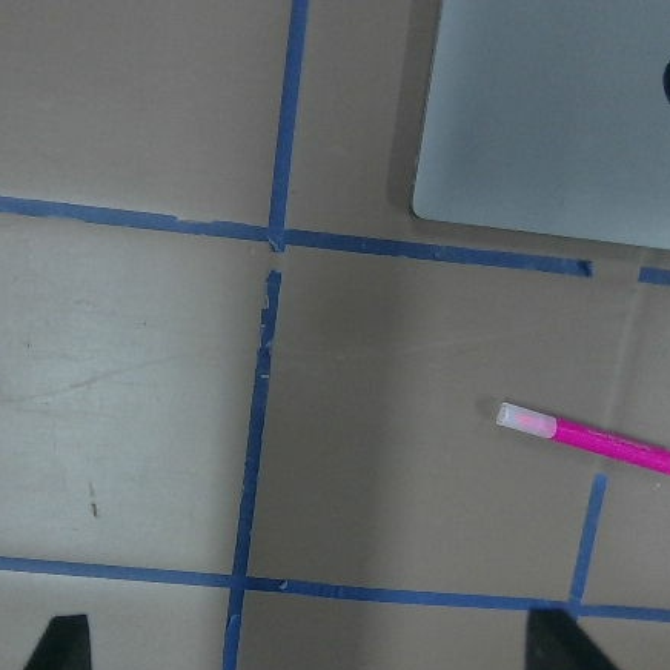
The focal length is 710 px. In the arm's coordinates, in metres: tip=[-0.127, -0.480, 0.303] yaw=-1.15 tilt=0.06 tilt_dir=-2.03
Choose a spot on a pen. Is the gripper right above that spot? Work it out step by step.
Pen: pixel (590, 440)
Going straight down, the gripper lands at: (251, 382)
Gap right in the picture: about 0.225 m
Gap up in the picture: about -0.045 m
Picture right, in the arm's axes = (cos(yaw), sin(yaw)) = (cos(-1.15), sin(-1.15)) = (0.408, -0.913)
Picture up, in the arm's axes = (-sin(yaw), cos(yaw)) = (0.913, 0.408)
Move = gap right * picture right + gap up * picture up = 0.225 * (0.408, -0.913) + (-0.045) * (0.913, 0.408) = (0.051, -0.224) m
Goal = tip + move = (-0.127, -0.480) + (0.051, -0.224) = (-0.076, -0.704) m
Distance to move = sqrt(0.051^2 + (-0.224)^2) = 0.230 m
Lined up (within 0.02 m)? 0.230 >= 0.02, so no
